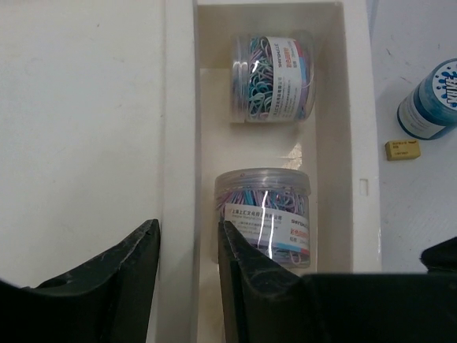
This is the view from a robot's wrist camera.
Are my finger tips less than 20 cm off from the blue bottle at <433, 98>? Nope
How far should the hand move laterally to line up with the small yellow block at <402, 151>? Measure in cm. Right: 24.5 cm
remaining gripper advance to the small yellow block at <402, 151>? Measure in cm. About 18.8 cm
